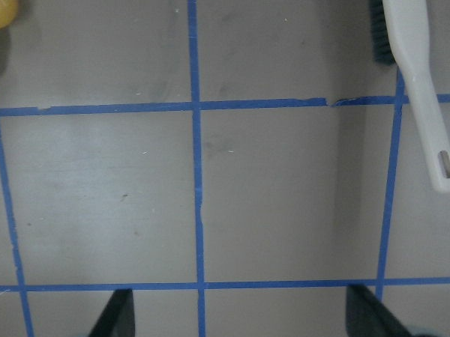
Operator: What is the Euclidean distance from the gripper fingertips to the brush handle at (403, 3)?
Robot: Around 12.9 inches to the brush handle at (403, 3).
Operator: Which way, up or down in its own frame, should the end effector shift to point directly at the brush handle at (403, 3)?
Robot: It's up in the gripper's frame.
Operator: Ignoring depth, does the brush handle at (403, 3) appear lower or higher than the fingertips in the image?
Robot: In the image, the brush handle at (403, 3) appears higher than the fingertips.
